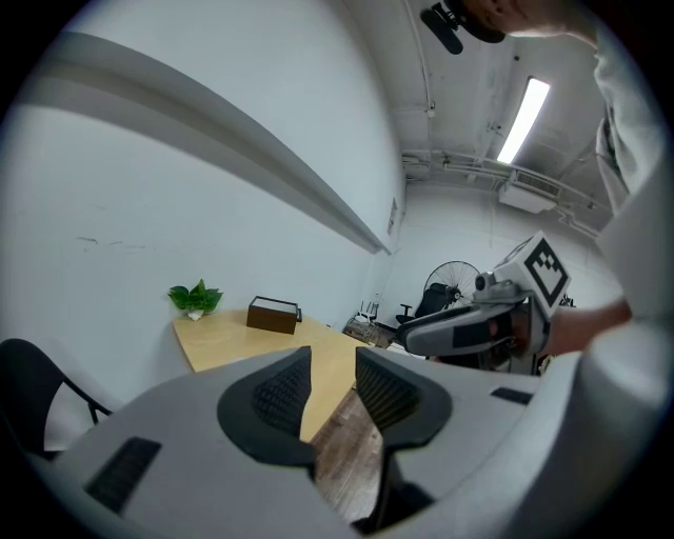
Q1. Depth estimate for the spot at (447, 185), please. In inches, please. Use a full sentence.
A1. The z-distance from the camera to the spot at (447, 185) is 109.0 in.

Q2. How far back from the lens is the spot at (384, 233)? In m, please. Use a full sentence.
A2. The z-distance from the camera to the spot at (384, 233) is 2.239 m.

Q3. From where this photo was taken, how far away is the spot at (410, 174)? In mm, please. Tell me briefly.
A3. The depth of the spot at (410, 174) is 2895 mm.

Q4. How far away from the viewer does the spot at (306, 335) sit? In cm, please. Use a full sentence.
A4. Looking through the camera, the spot at (306, 335) is about 68.1 cm away.

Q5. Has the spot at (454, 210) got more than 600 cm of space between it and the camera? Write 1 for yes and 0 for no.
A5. 0

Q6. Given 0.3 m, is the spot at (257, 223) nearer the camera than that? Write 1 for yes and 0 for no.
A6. 0

